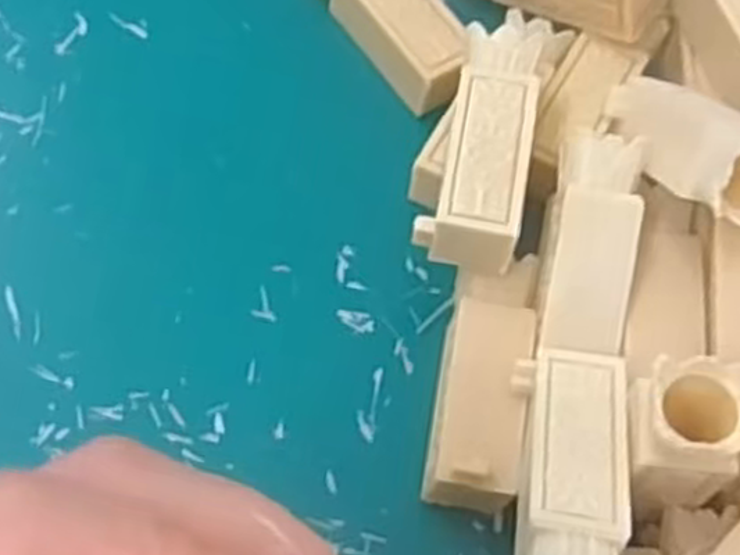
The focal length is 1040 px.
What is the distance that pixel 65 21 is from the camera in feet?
0.997

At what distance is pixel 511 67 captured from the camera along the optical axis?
0.872 ft

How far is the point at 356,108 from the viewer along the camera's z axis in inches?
11.86

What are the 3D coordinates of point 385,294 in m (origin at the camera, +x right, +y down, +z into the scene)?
(0.003, 0.005, 0.278)

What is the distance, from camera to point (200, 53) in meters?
0.305

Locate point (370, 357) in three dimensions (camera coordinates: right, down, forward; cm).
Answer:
(-0.1, 2.1, 27.0)

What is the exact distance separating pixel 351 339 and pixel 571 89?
0.091 meters

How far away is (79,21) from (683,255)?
183 mm

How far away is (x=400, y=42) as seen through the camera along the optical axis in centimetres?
29.2

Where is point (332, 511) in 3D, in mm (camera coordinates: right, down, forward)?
(-10, 57, 252)

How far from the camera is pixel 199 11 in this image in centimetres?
31.1

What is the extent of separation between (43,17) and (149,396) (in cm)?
12.5

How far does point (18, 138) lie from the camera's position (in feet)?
0.935

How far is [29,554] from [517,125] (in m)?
0.185

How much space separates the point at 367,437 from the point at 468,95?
3.49 inches

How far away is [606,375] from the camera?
239 millimetres

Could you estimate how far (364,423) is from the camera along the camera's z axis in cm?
26.2
